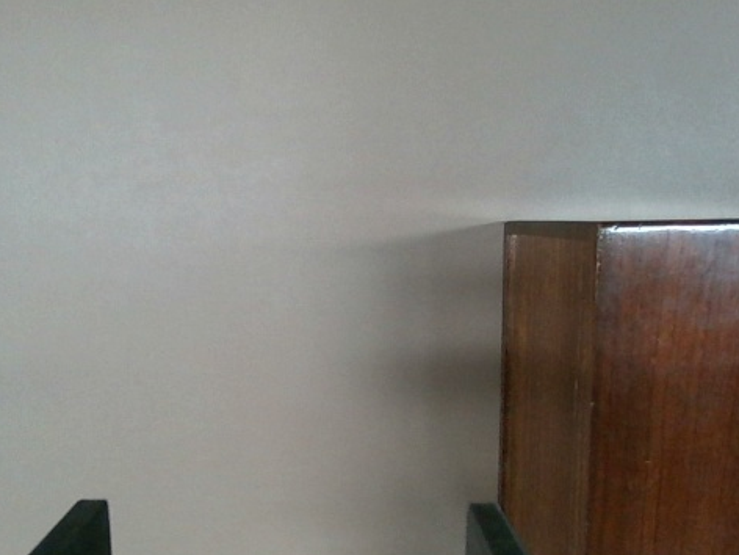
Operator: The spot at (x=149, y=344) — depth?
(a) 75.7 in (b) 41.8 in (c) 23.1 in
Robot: (c) 23.1 in
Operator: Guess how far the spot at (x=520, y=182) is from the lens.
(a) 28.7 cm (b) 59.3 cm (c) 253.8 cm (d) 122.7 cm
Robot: (b) 59.3 cm
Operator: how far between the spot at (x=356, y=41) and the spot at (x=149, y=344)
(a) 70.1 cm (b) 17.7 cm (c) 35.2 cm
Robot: (c) 35.2 cm
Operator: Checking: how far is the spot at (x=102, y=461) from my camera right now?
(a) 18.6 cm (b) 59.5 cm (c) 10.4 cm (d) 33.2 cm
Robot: (b) 59.5 cm
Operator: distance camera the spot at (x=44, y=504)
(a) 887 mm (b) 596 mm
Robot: (b) 596 mm
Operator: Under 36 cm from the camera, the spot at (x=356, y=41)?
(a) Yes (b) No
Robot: (b) No
